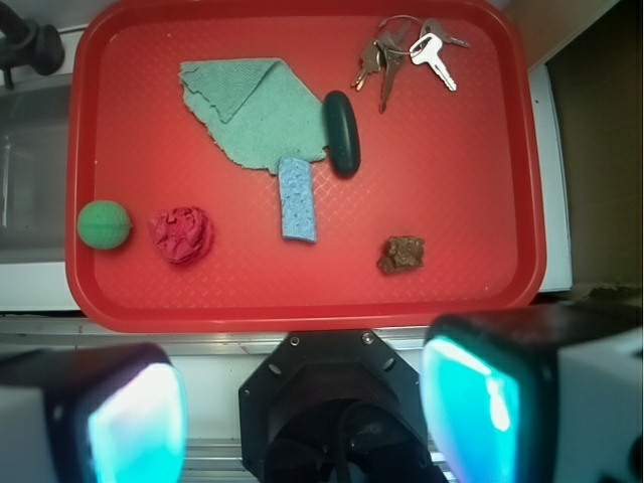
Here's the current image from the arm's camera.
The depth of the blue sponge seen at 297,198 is 0.298 m.
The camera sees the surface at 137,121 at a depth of 0.316 m.
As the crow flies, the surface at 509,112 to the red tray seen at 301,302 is 0.282 m.
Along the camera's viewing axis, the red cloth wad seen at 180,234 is 0.293 m out.
